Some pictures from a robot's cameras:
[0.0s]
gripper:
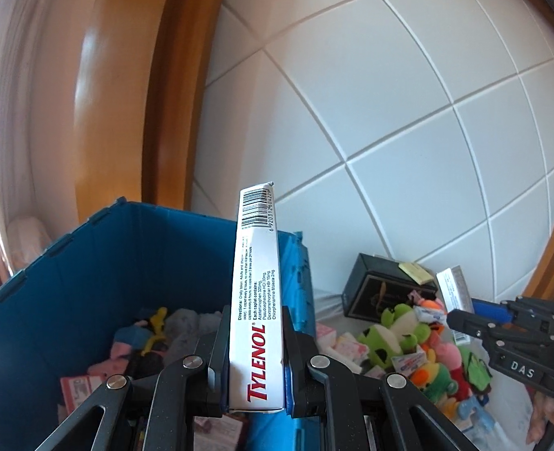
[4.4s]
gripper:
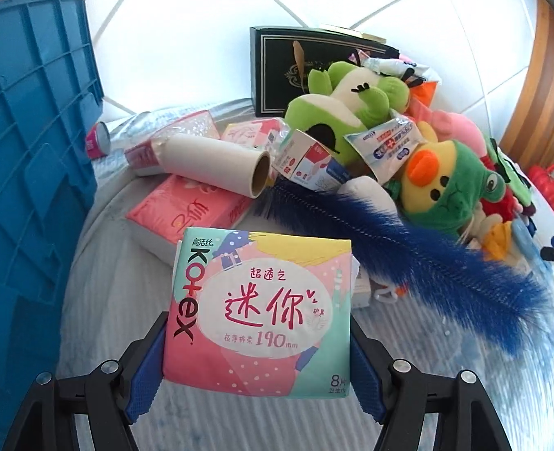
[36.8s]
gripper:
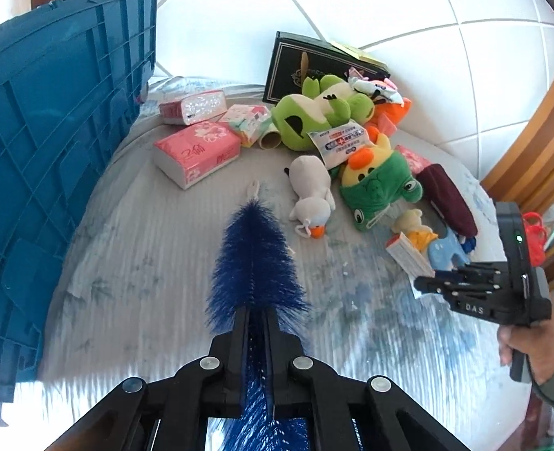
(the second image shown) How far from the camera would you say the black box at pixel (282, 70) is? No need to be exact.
402 mm
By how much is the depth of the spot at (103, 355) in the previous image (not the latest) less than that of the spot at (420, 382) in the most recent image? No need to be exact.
108 mm
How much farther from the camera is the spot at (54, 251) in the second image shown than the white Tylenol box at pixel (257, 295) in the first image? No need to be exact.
43 mm
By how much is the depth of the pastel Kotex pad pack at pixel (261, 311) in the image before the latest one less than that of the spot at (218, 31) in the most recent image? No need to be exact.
437 mm
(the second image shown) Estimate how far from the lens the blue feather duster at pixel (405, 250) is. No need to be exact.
195 mm
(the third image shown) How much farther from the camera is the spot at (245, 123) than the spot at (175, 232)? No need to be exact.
68 mm
